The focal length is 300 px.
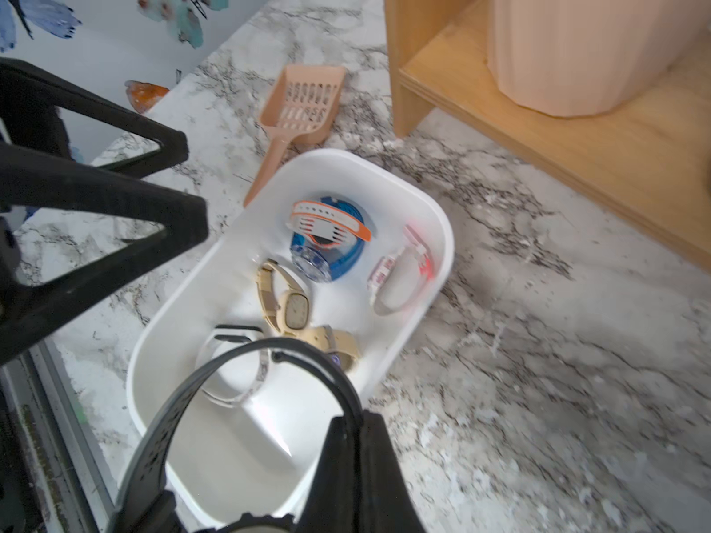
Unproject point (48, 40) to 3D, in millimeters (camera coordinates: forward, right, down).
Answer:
(359, -384, -263)

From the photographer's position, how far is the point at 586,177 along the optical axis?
0.632ft

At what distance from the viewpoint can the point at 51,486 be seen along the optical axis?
0.844 feet

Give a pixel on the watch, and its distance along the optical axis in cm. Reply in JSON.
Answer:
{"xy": [172, 416], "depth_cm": 9.9}

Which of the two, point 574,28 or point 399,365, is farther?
point 399,365

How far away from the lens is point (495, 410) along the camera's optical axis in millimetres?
222

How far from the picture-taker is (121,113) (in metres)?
0.143

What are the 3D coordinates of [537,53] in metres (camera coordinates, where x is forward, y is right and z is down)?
(0.182, 0.109, -0.119)

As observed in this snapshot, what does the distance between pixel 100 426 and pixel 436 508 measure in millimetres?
298

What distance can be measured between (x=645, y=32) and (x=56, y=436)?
512mm

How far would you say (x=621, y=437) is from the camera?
0.205 metres

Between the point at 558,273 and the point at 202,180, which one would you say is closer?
the point at 558,273

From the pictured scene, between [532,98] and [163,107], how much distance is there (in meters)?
0.458

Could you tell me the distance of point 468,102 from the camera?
0.229m

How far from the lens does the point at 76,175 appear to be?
73mm

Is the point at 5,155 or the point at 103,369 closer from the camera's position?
the point at 5,155

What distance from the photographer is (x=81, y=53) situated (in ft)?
1.266

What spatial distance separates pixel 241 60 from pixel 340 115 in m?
0.193
